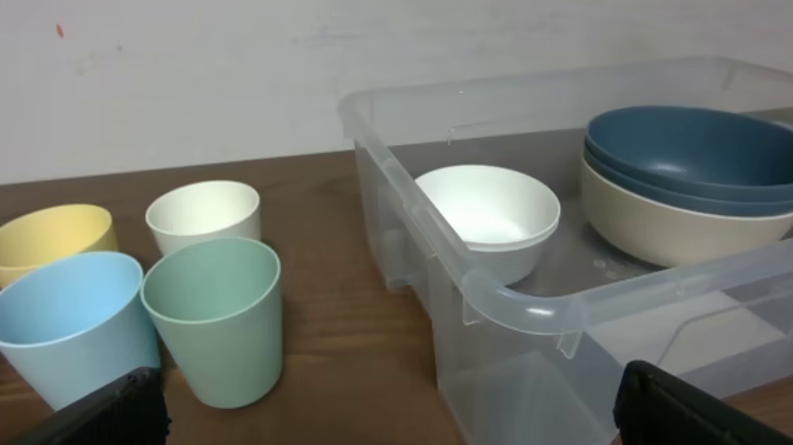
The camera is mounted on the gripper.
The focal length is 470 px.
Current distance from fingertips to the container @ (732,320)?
0.21m.

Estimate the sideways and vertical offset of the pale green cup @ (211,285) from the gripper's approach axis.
You'd move 0.11m left and 0.10m down.

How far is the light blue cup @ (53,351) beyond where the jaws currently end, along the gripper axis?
Something like 0.11m.

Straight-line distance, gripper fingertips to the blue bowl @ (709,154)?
0.45m.

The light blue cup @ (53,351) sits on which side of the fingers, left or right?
I'd say left.

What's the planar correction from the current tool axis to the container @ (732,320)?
Go 0.16m right and 0.06m down.

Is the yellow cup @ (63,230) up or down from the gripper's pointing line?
It's down.

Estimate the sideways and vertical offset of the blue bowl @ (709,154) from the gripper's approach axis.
It's 0.29m right and 0.06m down.

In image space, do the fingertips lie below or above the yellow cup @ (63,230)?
In the picture, the fingertips are below the yellow cup @ (63,230).

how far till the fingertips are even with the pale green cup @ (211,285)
Something like 0.19m.

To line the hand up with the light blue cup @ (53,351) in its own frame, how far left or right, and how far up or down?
The gripper should go 0.16m left and 0.09m down.

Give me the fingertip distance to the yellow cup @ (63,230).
About 0.33m straight-line.

